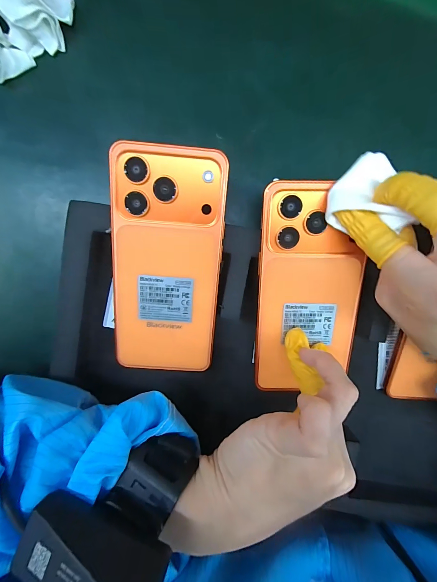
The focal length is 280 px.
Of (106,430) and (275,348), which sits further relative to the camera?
(275,348)

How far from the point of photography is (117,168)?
0.178m

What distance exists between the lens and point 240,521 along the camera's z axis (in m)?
0.153

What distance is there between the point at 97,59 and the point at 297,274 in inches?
8.93

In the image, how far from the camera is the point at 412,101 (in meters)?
0.227

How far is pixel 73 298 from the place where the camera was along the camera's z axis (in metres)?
0.205

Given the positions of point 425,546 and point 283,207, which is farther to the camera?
point 425,546

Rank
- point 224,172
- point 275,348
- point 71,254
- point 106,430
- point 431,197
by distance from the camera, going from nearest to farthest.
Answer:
1. point 431,197
2. point 106,430
3. point 224,172
4. point 71,254
5. point 275,348

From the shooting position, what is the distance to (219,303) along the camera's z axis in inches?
8.40

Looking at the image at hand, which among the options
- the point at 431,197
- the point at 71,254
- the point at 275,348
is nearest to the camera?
the point at 431,197

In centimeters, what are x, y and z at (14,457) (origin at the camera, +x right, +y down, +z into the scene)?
(-11.4, 9.3, 15.6)

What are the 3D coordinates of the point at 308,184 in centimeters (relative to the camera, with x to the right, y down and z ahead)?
(5.9, -7.1, 18.5)

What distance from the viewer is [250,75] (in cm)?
22.3

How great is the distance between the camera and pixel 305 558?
186 millimetres

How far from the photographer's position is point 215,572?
6.80 inches

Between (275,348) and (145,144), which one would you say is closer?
(145,144)

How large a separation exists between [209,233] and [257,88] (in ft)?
0.432

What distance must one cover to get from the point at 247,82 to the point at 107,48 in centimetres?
11.1

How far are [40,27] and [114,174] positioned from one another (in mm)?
126

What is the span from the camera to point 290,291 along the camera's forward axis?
0.686 feet

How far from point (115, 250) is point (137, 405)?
105 millimetres

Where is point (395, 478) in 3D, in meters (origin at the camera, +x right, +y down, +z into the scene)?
(0.156, 0.165, 0.246)

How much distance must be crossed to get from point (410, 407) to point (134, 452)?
24.0 cm
